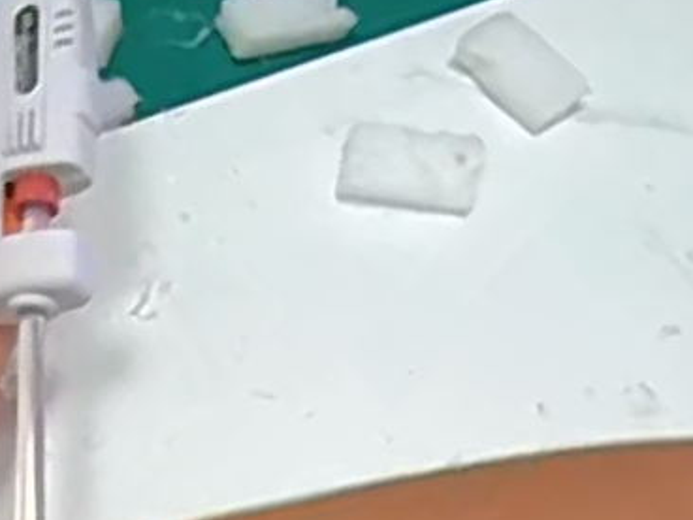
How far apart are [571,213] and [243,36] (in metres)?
0.159

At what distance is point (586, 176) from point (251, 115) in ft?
0.429

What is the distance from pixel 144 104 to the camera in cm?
55.1

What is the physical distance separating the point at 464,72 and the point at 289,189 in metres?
0.098

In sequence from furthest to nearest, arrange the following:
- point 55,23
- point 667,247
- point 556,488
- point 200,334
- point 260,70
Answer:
point 260,70 → point 667,247 → point 200,334 → point 55,23 → point 556,488

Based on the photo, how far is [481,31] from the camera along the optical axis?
571 mm

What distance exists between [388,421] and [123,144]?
0.503ft

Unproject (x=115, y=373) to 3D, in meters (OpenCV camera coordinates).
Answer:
(-0.077, 0.038, 0.464)

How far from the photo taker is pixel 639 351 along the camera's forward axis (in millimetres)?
492

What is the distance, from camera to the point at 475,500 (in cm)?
28.0

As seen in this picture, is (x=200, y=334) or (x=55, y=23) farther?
(x=200, y=334)

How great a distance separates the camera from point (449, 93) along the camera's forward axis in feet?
1.855

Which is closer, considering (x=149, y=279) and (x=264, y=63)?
(x=149, y=279)

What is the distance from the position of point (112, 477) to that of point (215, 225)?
0.110m

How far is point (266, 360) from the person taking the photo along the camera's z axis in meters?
0.473

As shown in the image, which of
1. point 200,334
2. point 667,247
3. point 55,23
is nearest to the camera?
point 55,23

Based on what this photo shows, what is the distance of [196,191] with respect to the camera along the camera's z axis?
51.8cm

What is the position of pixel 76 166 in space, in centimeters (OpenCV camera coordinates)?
(-7.6, -2.6, 39.0)

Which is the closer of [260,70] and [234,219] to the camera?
[234,219]

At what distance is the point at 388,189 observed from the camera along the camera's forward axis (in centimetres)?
52.0

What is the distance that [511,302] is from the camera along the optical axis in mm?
502

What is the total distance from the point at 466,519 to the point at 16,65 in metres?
0.204

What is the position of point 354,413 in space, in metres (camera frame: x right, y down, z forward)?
(0.003, 0.051, 0.464)
